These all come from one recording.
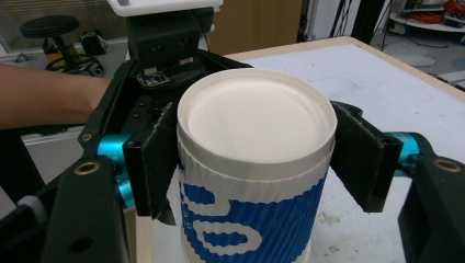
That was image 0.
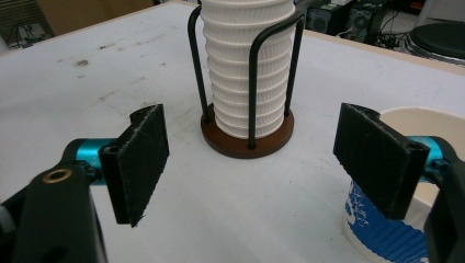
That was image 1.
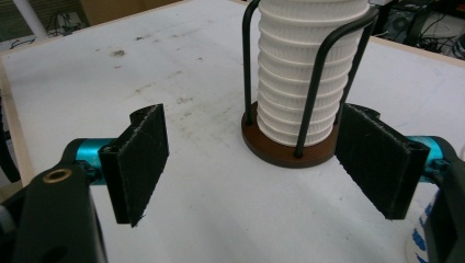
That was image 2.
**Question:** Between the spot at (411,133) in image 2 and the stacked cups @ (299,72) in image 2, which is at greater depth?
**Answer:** the spot at (411,133) in image 2

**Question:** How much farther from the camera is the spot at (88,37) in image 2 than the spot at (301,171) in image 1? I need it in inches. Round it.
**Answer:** 10 inches

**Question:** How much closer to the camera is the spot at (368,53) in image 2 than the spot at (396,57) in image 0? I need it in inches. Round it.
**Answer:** 63 inches

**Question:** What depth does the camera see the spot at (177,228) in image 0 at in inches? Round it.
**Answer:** 10 inches

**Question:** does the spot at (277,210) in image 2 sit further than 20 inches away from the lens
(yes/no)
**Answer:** no

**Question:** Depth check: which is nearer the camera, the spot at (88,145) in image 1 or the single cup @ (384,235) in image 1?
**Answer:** the spot at (88,145) in image 1

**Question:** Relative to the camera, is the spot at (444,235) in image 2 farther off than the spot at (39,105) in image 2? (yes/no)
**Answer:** no

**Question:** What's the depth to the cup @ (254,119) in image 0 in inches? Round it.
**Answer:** 3 inches

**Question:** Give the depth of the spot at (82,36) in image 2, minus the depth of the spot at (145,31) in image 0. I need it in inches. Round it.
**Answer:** 14 inches

